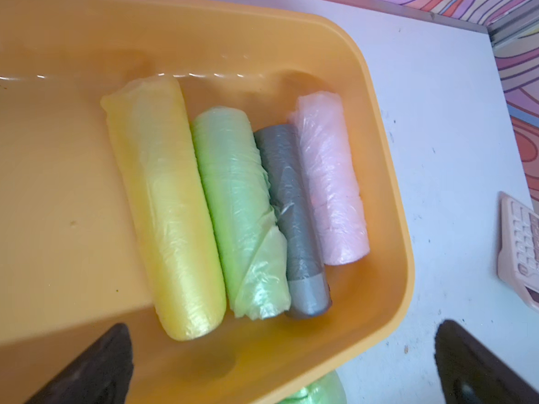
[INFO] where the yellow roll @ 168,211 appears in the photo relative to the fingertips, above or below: above
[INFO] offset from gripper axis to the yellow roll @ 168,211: 2.9 in to the left; 1.1 in down
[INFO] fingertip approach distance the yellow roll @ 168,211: 4.1 in
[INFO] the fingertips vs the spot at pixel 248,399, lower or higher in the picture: higher
